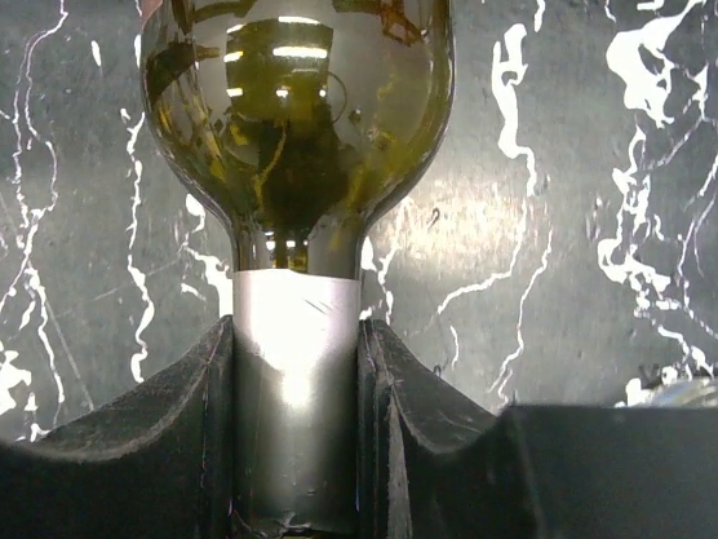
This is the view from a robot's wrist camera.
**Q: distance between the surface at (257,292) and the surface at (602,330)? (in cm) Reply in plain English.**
The distance from the surface at (257,292) to the surface at (602,330) is 16.3 cm.

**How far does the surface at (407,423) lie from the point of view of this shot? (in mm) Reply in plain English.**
Seen from the camera, the surface at (407,423) lies at a depth of 76 mm.

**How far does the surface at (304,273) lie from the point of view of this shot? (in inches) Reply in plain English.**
From the viewpoint of this photo, the surface at (304,273) is 4.6 in away.

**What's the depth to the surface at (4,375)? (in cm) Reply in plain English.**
In this image, the depth of the surface at (4,375) is roughly 22.5 cm.

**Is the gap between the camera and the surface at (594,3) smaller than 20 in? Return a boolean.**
true

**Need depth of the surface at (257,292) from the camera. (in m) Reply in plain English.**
Measured from the camera, the surface at (257,292) is 0.118 m away.

